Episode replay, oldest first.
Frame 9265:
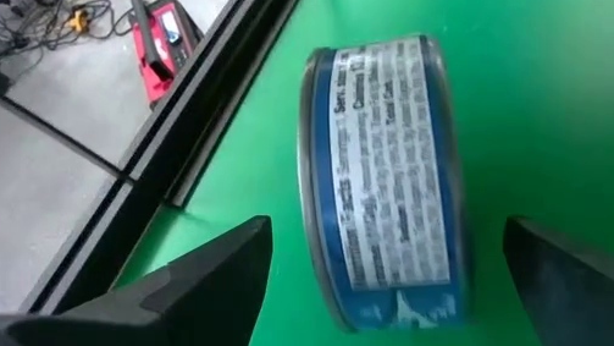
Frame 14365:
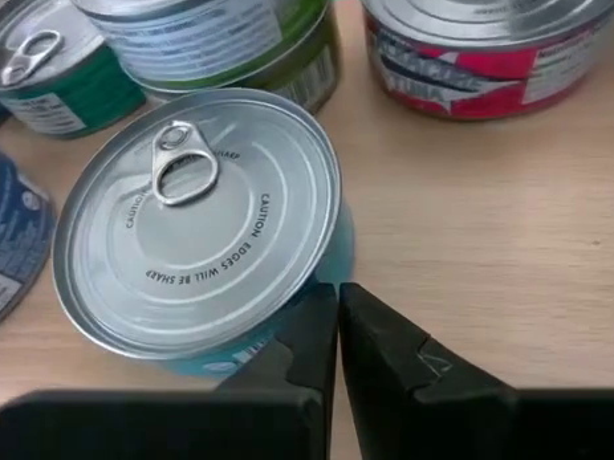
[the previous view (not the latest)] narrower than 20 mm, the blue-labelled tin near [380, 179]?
no

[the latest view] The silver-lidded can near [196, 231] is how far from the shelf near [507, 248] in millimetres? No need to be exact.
89

